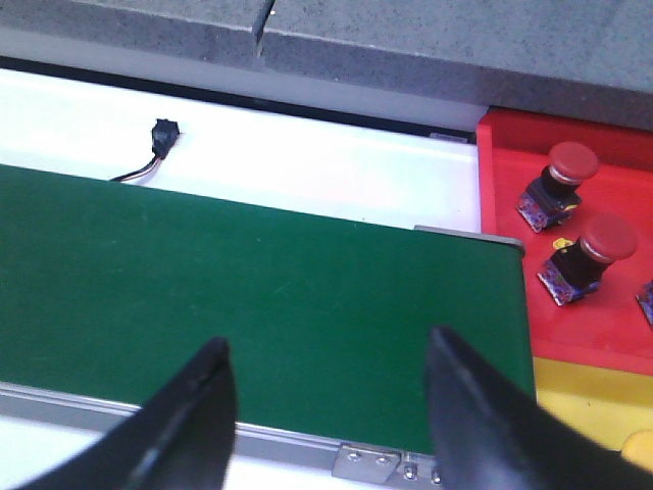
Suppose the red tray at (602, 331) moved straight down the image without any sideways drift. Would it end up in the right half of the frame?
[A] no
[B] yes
B
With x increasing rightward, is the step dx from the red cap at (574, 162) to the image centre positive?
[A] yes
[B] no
B
